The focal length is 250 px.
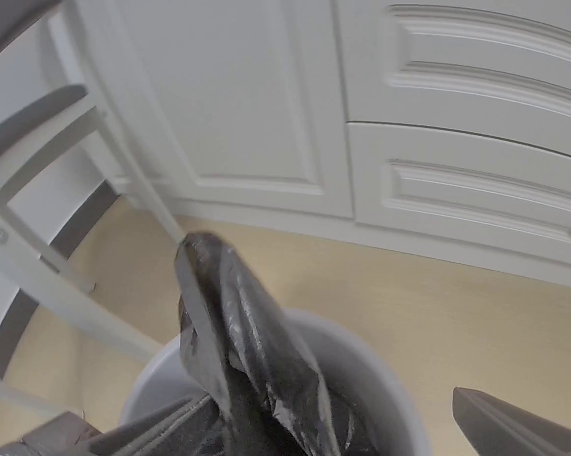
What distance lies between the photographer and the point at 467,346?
0.31m

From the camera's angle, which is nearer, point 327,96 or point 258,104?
point 327,96

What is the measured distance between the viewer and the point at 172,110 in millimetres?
435

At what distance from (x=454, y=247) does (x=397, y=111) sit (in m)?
0.26

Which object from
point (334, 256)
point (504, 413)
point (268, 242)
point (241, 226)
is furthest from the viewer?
point (241, 226)

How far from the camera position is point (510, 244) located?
0.998 feet

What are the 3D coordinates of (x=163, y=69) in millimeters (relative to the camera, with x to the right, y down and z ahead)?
(-203, -259, 374)

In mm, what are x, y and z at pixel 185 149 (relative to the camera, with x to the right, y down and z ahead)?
(-199, -158, 500)

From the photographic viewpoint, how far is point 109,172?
73.4cm

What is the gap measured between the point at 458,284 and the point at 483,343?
0.12m

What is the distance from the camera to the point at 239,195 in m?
0.53

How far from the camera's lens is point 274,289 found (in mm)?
488

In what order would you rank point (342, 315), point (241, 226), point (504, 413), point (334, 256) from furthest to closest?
point (241, 226)
point (334, 256)
point (342, 315)
point (504, 413)

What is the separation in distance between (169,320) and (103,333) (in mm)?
266

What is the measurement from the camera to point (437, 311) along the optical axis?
1.185 ft

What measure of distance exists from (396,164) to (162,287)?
562 mm

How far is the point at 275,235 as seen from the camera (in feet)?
1.92

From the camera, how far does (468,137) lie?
0.25 m

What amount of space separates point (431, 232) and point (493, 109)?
21.5 cm

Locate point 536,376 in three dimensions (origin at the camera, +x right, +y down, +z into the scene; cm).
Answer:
(38.1, 21.7, 23.0)

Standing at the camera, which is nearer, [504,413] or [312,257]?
[504,413]

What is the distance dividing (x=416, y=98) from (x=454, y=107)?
4.4 cm

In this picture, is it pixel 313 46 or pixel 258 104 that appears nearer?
pixel 313 46
